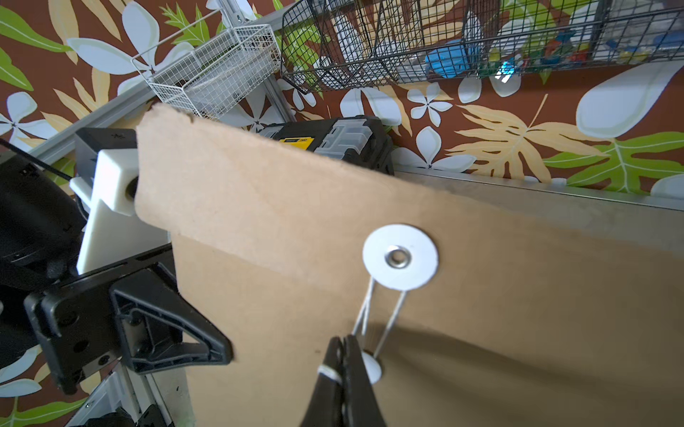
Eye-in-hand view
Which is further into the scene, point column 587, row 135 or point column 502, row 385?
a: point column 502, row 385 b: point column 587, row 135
b: point column 587, row 135
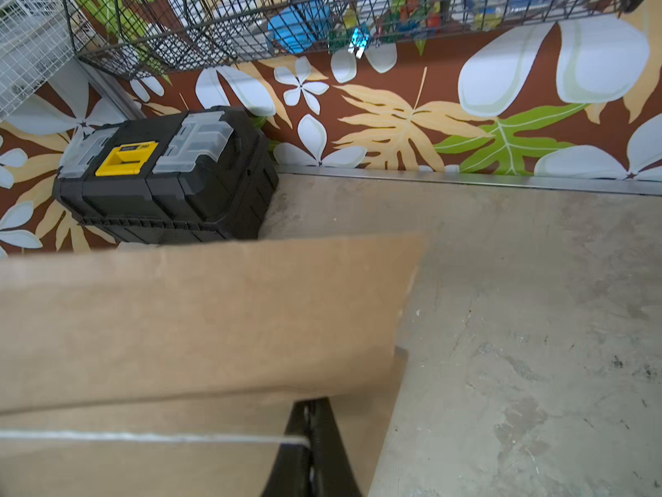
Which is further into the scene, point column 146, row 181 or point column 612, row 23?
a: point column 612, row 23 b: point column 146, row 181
b: point column 146, row 181
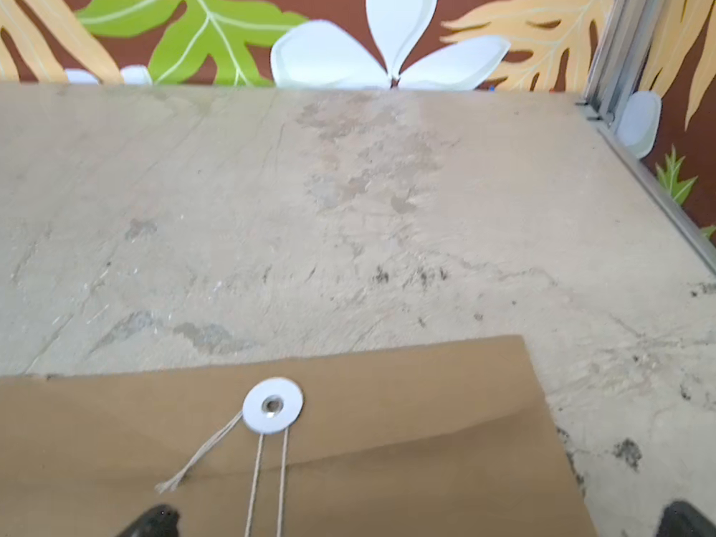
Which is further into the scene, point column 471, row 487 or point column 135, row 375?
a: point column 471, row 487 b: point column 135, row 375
b: point column 135, row 375
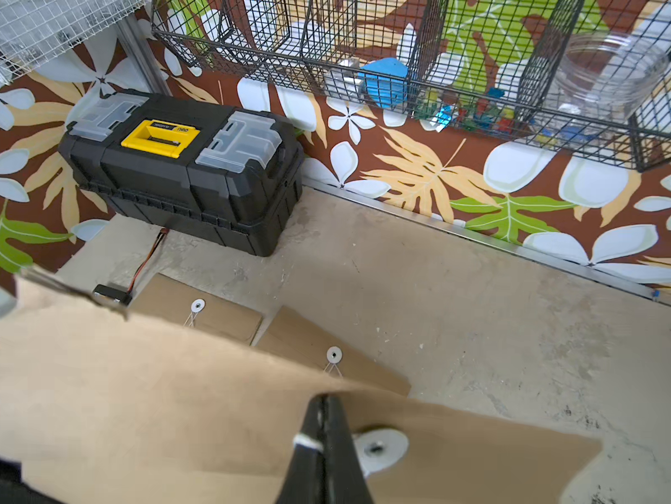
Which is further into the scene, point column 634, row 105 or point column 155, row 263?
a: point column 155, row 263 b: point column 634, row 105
a: point column 155, row 263
